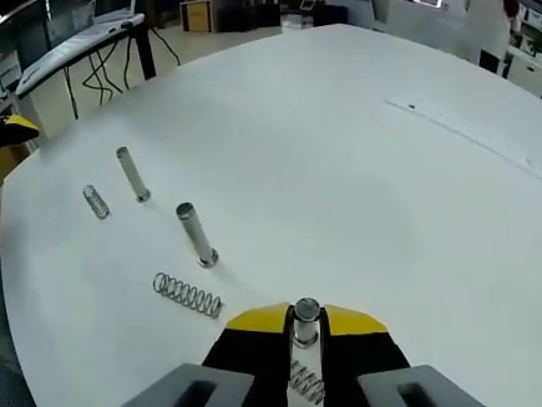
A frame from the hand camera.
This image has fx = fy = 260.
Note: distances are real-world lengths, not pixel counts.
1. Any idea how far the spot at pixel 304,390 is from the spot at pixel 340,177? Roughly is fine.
That's roughly 19 centimeters.
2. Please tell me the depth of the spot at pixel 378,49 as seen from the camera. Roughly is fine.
Estimated at 59 centimeters.
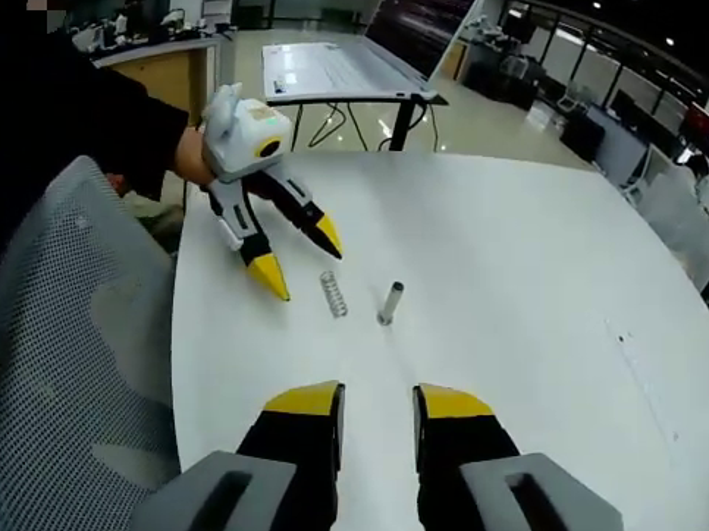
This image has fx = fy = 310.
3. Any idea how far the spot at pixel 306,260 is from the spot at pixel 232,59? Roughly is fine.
That's roughly 215 centimeters.
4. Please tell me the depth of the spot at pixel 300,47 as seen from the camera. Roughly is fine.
Estimated at 55 centimeters.
